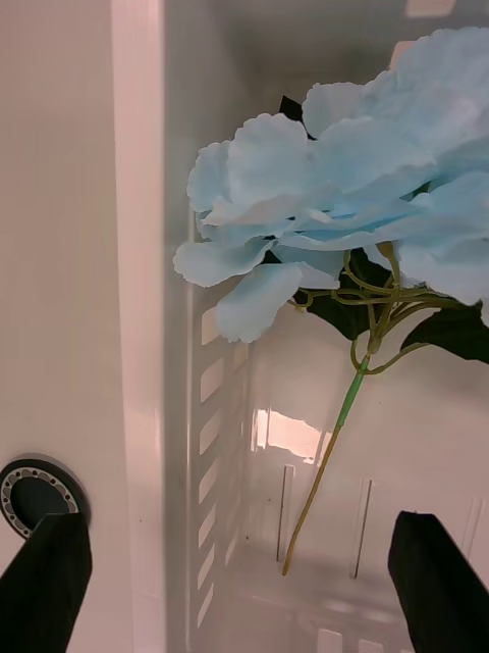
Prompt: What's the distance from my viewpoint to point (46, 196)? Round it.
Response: 10 in

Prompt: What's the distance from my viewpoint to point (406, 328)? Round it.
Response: 8 in

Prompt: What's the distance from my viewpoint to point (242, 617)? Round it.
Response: 10 in

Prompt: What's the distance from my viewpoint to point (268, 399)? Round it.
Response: 9 in

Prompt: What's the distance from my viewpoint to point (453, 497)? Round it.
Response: 9 in

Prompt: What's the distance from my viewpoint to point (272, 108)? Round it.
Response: 8 in

